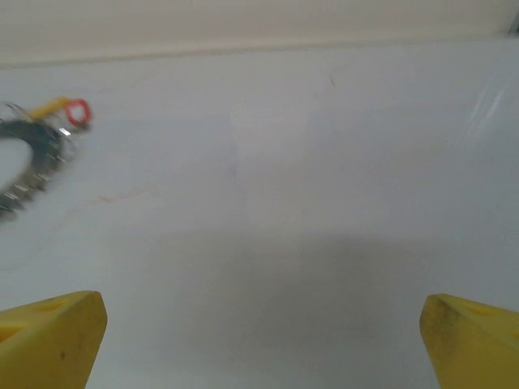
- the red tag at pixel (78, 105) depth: 349 millimeters
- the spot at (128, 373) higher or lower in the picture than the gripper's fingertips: lower
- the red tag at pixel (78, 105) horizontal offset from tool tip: 203 millimeters left
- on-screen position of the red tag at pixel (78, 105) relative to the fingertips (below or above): above
